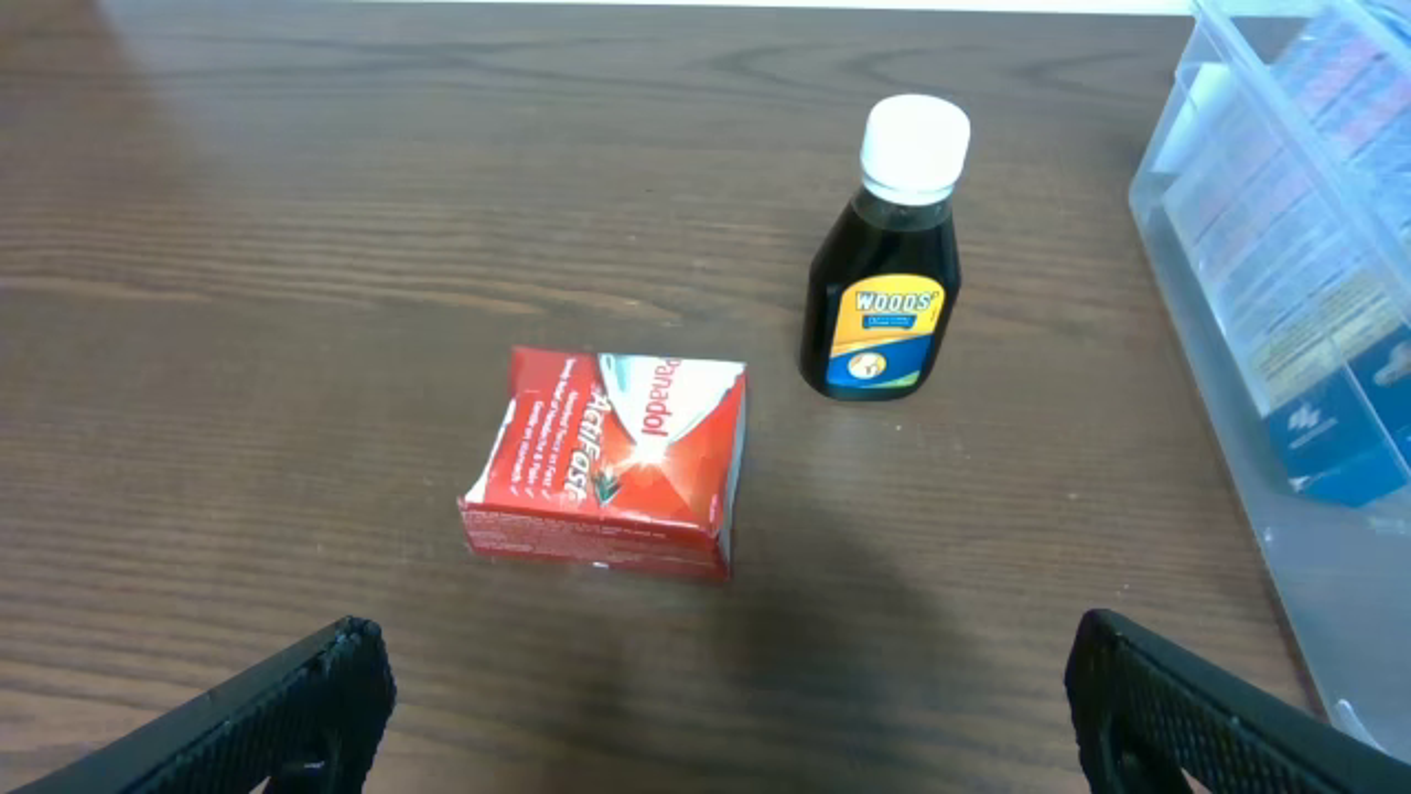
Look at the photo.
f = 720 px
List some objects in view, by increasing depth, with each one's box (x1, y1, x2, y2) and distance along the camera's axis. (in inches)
red medicine box: [461, 346, 745, 580], 8.8 in
dark bottle: [800, 95, 970, 401], 9.3 in
clear plastic container: [1131, 0, 1411, 761], 9.8 in

